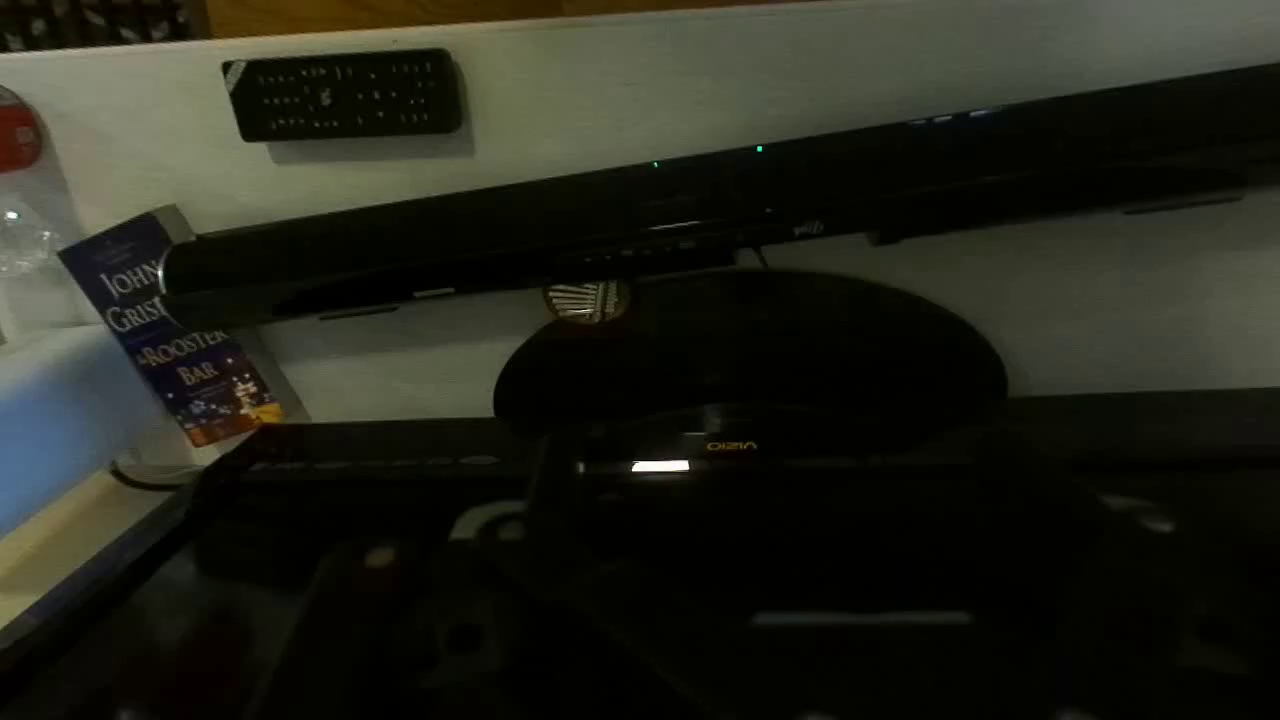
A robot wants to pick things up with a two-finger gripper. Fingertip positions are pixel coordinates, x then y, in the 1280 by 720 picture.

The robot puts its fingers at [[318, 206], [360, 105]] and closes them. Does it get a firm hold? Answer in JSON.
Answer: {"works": false, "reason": "finger_hits_object"}

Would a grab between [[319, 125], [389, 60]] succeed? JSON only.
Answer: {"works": false, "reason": "too_narrow"}

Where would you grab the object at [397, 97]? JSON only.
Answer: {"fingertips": [[337, 31], [363, 147]]}

